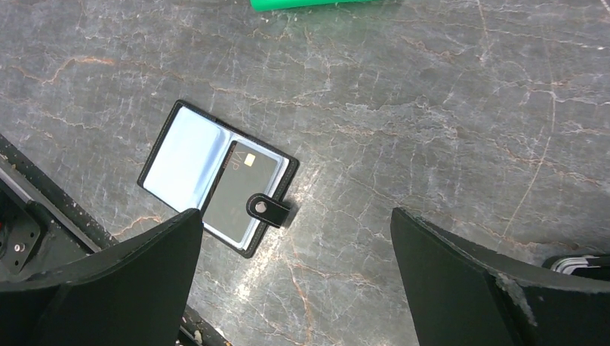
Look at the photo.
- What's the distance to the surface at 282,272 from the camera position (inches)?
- Roughly 12 in
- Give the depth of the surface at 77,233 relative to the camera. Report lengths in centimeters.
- Roughly 38 cm
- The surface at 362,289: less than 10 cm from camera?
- No
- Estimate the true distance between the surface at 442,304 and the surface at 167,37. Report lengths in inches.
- Roughly 15 in
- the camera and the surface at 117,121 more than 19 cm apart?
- Yes
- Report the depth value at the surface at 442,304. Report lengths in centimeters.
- Roughly 10 cm
